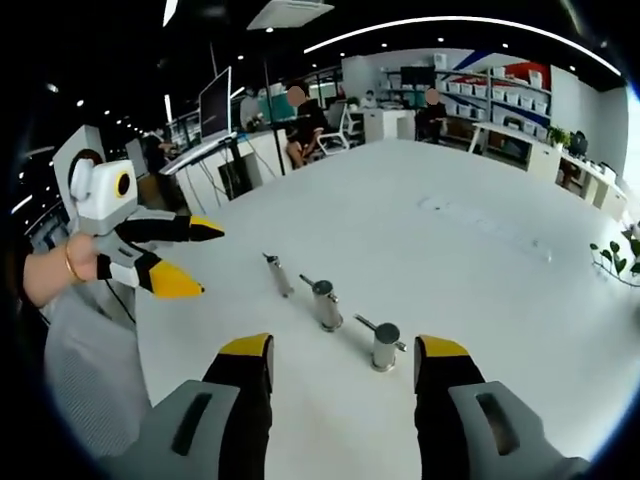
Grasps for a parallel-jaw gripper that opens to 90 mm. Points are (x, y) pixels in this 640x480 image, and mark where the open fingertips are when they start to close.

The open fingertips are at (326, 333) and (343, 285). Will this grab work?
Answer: Yes

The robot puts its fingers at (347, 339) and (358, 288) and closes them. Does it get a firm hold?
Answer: No

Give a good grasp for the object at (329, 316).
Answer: [[321, 333], [335, 283]]

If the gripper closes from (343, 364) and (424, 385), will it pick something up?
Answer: No

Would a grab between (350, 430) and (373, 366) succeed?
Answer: No

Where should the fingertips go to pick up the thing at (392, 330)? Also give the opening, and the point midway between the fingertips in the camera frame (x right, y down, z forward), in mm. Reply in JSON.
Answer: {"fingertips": [[374, 379], [394, 320]], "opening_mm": 60, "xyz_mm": [45, 90, 164]}

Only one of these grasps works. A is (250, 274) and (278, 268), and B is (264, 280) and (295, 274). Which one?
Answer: B

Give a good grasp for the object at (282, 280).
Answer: [[263, 281], [297, 272]]

